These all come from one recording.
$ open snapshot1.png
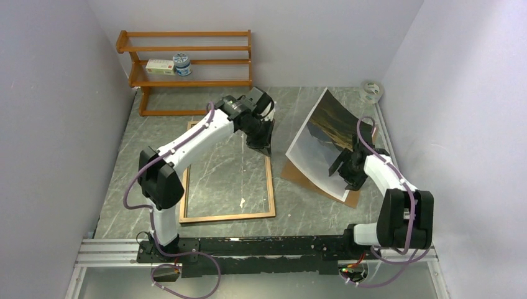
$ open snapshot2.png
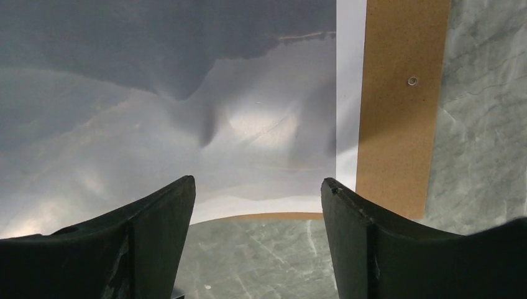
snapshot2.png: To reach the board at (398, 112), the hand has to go right.
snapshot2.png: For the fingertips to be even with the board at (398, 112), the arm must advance 2.2 centimeters.
